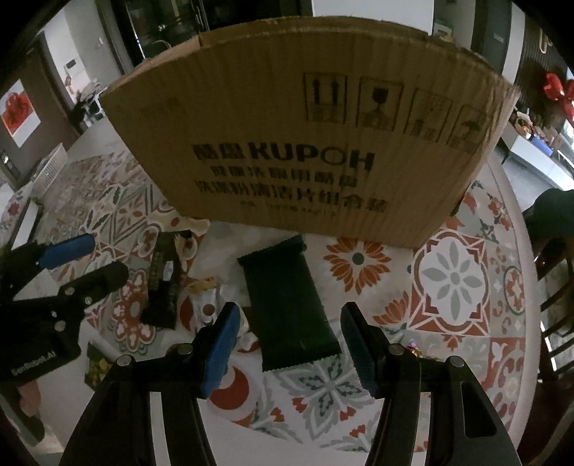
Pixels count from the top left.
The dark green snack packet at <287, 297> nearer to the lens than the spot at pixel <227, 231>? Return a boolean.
True
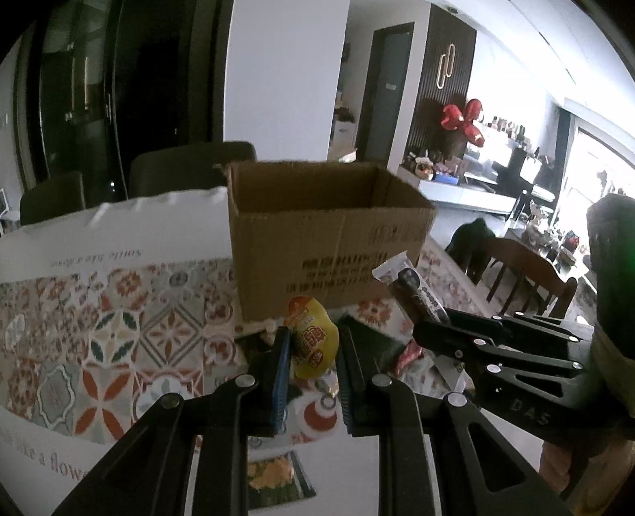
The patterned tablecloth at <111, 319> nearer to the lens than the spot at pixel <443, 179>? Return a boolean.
True
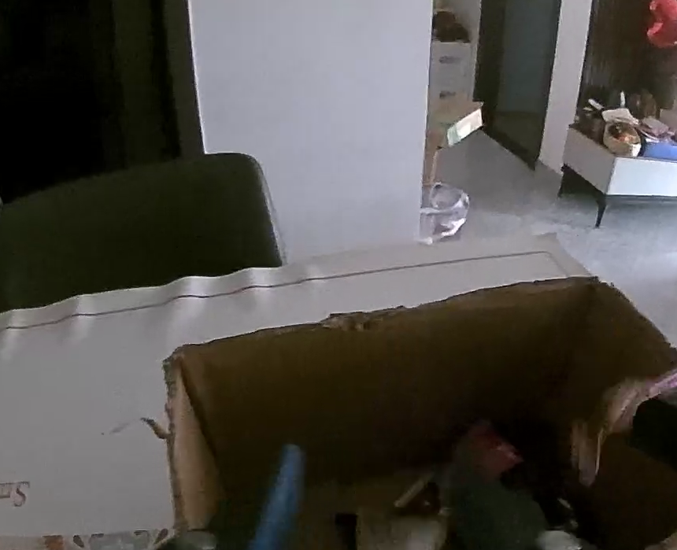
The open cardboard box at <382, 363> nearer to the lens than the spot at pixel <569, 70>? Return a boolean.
True
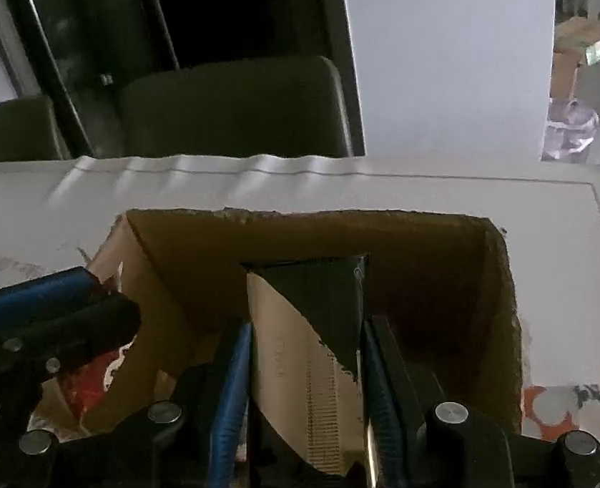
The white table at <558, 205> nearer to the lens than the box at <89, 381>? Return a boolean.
False
